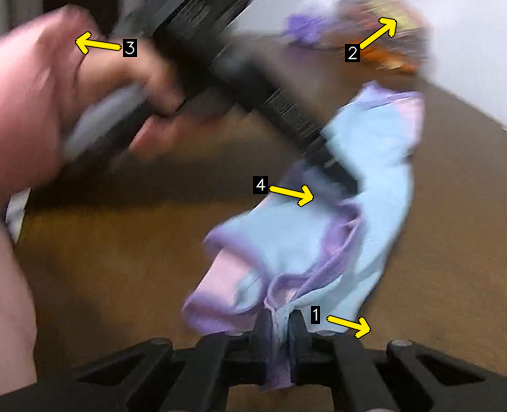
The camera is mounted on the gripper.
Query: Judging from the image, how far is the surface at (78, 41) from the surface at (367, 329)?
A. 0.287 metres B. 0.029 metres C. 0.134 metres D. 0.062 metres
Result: A
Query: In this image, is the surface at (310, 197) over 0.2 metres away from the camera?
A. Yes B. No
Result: A
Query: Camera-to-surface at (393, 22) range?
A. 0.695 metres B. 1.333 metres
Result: A
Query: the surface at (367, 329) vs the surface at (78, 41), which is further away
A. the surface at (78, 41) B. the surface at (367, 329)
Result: A
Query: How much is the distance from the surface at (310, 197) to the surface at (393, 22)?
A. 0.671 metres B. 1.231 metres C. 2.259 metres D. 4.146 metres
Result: A
